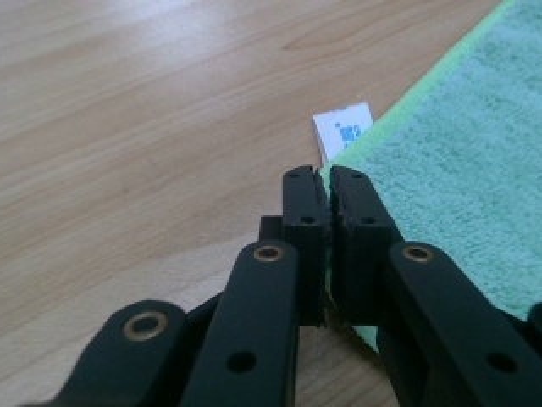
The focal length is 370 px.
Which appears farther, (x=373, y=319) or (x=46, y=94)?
(x=46, y=94)

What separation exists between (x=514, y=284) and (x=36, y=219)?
13.9 cm

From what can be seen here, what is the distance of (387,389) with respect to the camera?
0.308ft

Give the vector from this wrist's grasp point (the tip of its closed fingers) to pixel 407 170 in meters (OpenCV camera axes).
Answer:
(0.029, -0.006, 0.003)

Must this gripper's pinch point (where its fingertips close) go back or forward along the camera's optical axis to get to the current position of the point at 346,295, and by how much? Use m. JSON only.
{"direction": "back", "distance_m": 0.027}

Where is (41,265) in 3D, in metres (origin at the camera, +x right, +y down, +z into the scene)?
(-0.067, 0.018, 0.112)

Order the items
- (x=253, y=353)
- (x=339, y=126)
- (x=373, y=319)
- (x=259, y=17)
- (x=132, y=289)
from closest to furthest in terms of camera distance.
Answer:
(x=253, y=353) → (x=373, y=319) → (x=132, y=289) → (x=339, y=126) → (x=259, y=17)

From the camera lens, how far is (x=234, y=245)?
114 mm

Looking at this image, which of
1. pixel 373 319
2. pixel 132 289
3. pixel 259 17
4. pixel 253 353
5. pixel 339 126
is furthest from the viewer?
pixel 259 17

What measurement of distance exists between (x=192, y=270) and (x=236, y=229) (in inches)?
0.70

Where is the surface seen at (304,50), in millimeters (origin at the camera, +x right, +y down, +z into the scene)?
(14, -64, 153)

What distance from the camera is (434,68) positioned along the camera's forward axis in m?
0.145

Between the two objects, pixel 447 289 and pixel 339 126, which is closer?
pixel 447 289

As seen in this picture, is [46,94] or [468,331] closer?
[468,331]

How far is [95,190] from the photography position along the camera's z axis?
4.84 inches

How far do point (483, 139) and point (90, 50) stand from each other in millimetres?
153

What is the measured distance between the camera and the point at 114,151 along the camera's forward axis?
130 mm

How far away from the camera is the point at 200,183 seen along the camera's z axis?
0.405 feet

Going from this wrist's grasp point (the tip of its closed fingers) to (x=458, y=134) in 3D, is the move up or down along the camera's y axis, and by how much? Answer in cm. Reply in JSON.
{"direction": "up", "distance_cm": 1.9}

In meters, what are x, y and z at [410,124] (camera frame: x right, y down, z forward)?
(0.048, -0.027, 0.122)

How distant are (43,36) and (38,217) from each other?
0.278ft

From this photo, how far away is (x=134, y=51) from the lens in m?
0.153

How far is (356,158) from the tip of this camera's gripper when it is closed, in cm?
1.8

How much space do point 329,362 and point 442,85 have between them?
0.351 feet

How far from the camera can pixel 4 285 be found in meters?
0.109

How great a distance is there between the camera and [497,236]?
0.097 m
